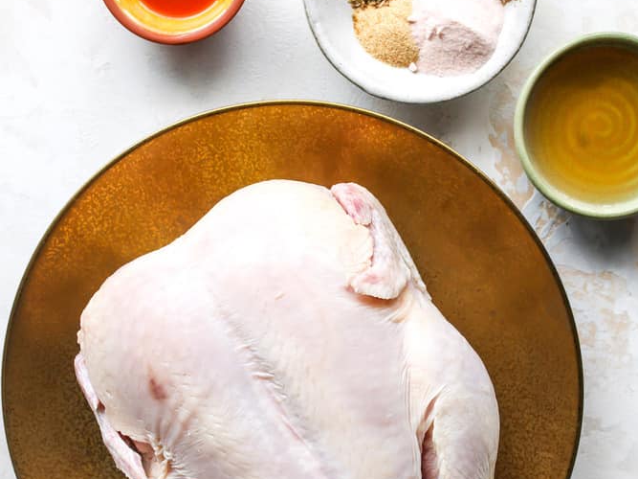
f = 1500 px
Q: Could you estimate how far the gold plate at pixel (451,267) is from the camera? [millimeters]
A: 787
